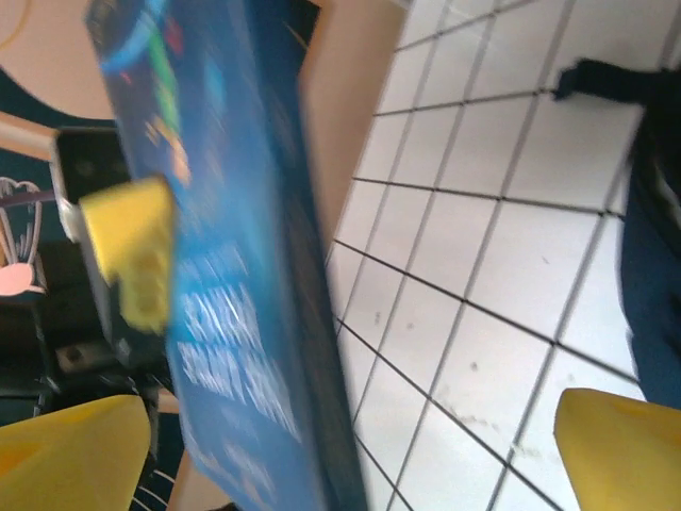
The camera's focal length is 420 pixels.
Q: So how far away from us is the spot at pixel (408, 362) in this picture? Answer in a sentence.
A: That's 17.5in.
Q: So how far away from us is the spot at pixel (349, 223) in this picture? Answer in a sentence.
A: That's 24.9in.
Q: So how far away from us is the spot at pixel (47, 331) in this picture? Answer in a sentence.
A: That's 7.3in.
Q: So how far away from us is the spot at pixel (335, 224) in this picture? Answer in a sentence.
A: That's 26.4in.
